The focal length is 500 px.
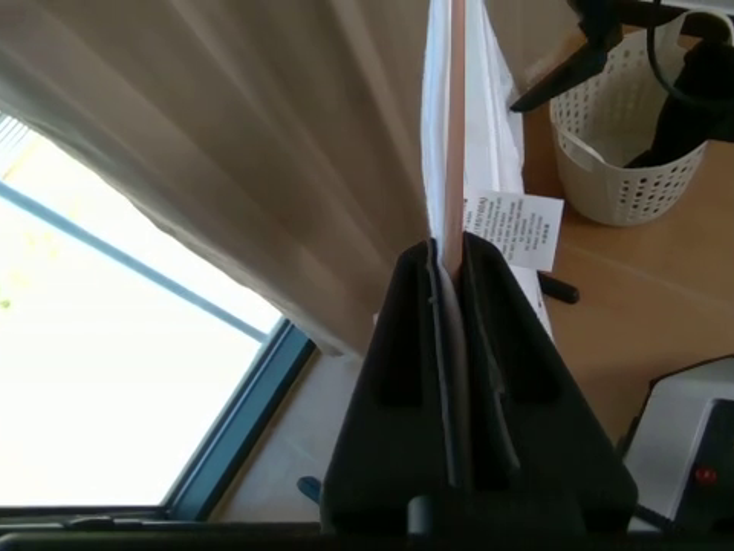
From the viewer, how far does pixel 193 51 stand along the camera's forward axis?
2.010 feet

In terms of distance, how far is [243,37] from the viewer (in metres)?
0.670

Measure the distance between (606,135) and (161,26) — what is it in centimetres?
123.0

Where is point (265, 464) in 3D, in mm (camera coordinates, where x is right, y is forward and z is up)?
(-272, 1357, -507)

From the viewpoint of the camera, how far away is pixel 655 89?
1.240m

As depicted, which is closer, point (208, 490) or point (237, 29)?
point (237, 29)

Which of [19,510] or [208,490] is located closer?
[19,510]

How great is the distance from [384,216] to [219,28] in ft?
2.008

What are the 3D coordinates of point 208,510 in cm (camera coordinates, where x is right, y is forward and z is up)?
(-41.6, 134.3, -62.1)

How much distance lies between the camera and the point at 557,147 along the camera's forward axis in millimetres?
1152

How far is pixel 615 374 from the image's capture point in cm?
114.4

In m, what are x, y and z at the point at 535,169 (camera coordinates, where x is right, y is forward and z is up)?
(0.505, 1.453, 0.320)

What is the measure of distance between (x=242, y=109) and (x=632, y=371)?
3.345ft

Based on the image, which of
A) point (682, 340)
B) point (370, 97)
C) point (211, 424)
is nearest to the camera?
point (370, 97)

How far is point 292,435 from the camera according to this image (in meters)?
1.365

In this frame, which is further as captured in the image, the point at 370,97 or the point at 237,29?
the point at 370,97

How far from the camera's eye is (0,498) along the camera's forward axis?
1.012 m

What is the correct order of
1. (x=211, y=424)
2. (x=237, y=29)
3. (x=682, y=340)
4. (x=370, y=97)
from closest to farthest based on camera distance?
(x=237, y=29), (x=370, y=97), (x=682, y=340), (x=211, y=424)

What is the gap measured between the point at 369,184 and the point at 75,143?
1.992 feet

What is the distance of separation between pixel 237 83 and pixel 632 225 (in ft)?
3.494

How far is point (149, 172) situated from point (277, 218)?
28.7 centimetres

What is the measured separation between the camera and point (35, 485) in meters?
1.075

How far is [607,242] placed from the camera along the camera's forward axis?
1.290 m
